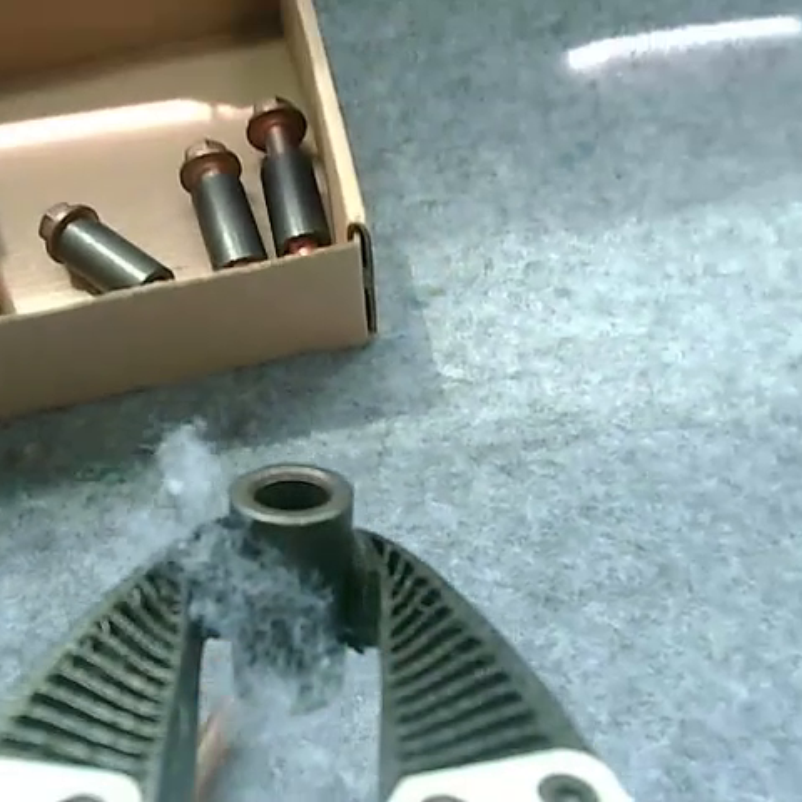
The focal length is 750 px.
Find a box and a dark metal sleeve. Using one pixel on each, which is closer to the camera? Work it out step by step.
Box: pixel (71, 101), depth ≈ 28.5 cm
Dark metal sleeve: pixel (289, 184), depth ≈ 23.9 cm
Depths: 23.9 < 28.5
Closer: dark metal sleeve
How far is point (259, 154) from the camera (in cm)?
26.6
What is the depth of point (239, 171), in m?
0.250
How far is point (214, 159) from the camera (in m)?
0.243
